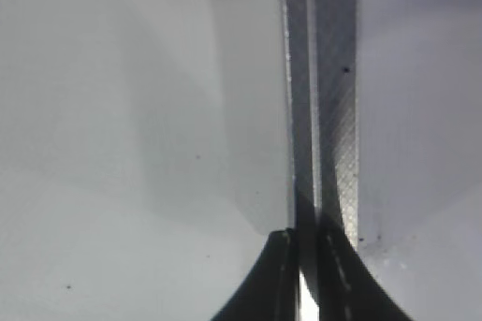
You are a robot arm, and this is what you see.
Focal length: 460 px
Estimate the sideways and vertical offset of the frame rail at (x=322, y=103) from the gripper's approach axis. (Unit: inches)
right 0.1 in / up 1.6 in
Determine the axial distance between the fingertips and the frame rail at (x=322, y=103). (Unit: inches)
0.5 in
